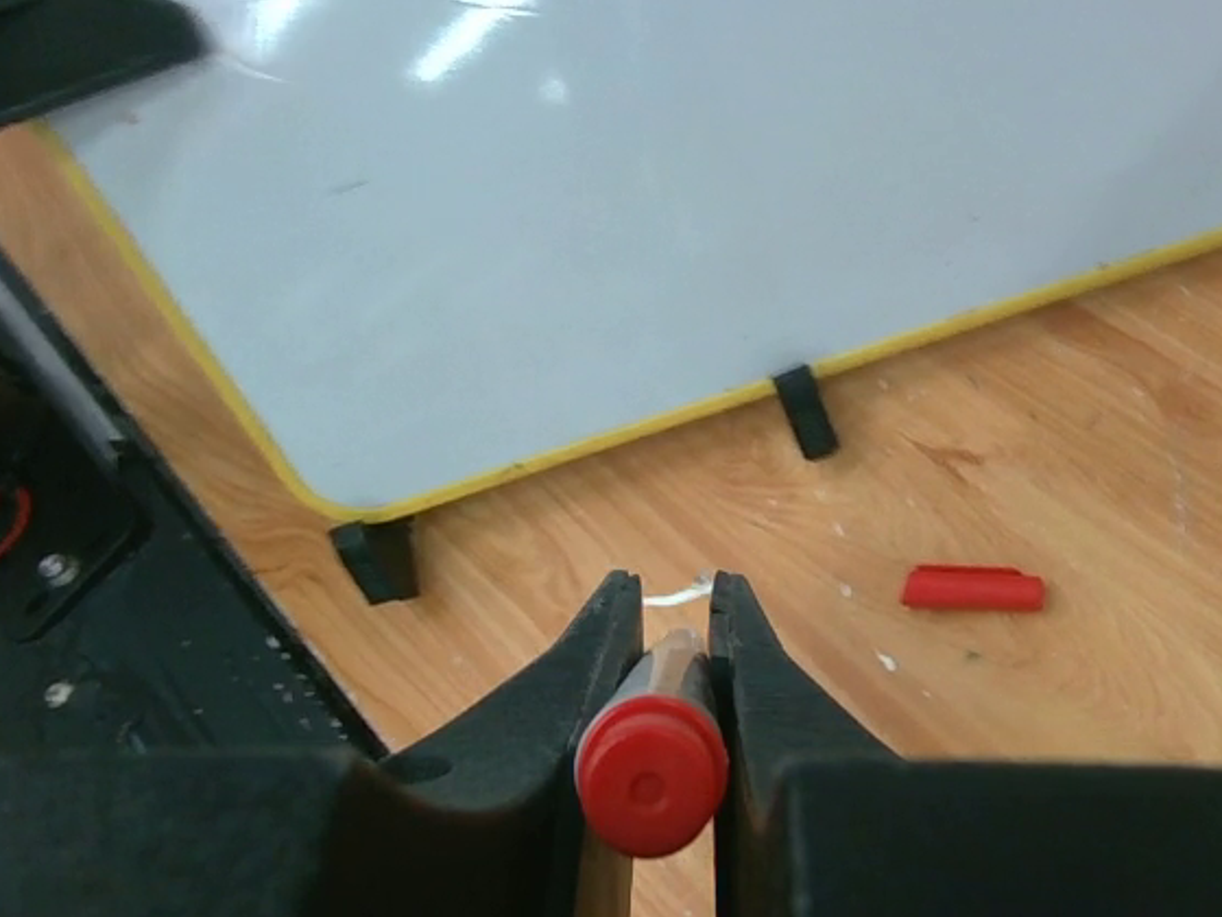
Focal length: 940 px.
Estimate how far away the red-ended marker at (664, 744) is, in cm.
7.5
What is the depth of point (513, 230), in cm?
27.8
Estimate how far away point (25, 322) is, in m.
0.459
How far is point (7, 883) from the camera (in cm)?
3.2
